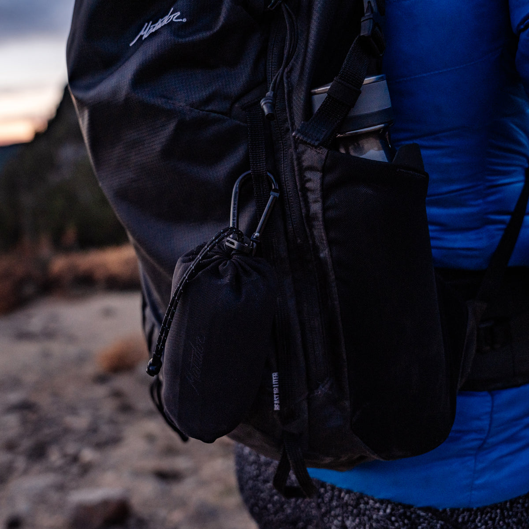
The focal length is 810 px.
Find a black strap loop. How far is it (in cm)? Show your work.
Position in the image: (257, 155)
Endpoints: (253, 102), (259, 217)
Apparent span = sqrt((259 - 253)^2 + (217 - 102)^2) = 115 px
Physical span ≈ 8.9 cm
Depth = focal length * physical span / apparent span = 810 * 8.9 / 115 = 62.7 cm
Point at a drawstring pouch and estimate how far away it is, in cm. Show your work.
Position in the image: (217, 332)
Endpoints: (195, 438), (246, 173)
Apparent span = sqrt((246 - 195)^2 + (438 - 173)^2) = 270 px
Physical span ≈ 20.2 cm
Depth = focal length * physical span / apparent span = 810 * 20.2 / 270 = 60.6 cm
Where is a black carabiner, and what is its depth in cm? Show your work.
Position in the image: (262, 222)
Endpoints: (241, 251), (266, 173)
Apparent span = sqrt((266 - 241)^2 + (251 - 173)^2) = 82 px
Physical span ≈ 6.4 cm
Depth = focal length * physical span / apparent span = 810 * 6.4 / 82 = 63.2 cm
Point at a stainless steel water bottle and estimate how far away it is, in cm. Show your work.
Position in the image: (364, 121)
Endpoints: (365, 78), (370, 158)
Apparent span = sqrt((370 - 365)^2 + (158 - 78)^2) = 80 px
Physical span ≈ 6.1 cm
Depth = focal length * physical span / apparent span = 810 * 6.1 / 80 = 61.8 cm
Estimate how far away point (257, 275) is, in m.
0.61
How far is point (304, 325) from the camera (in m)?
0.65
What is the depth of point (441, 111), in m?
0.64
